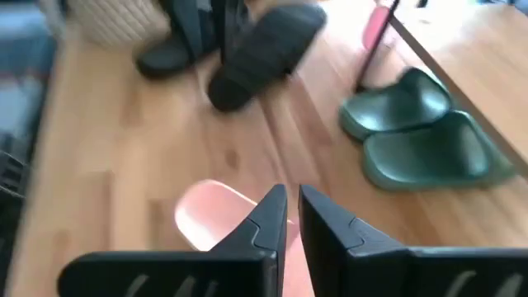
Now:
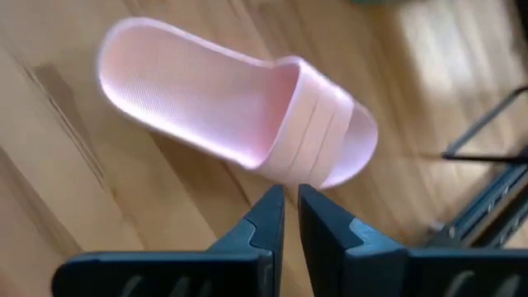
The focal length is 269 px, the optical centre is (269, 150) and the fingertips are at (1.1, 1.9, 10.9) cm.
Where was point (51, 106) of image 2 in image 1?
[148, 224]
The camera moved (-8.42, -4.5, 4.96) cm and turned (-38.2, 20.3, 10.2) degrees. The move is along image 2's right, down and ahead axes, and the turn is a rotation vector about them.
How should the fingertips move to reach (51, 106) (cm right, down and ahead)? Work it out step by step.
In image 1: (148, 224)
Lens distortion: small
Corrected for the turn = (148, 224) rotated by (38.2, -20.3, -10.2) degrees = (2, 69)
Disparity in x = 2 - 51 = -49 px
Pixels from centre = 2 - 269 = -267 px
Depth = (focal length · move right - pixels from centre · move ahead) / disparity = (269 · (-8.42) - (-267) · 4.96) / (-49) = (-2264.98 - (-1324.32)) / (-49) = -940.66 / (-49) = 19.2 cm
Right of the camera ≈ -15.8 cm
Down from the camera ≈ -3.1 cm
Offset = (right, down, depth) - fingertips = (-15.8, -3.1, 19.2) - (1.1, 1.9, 10.9) = (-16.9, -5.0, 8.3) cm
Between the fingers? no
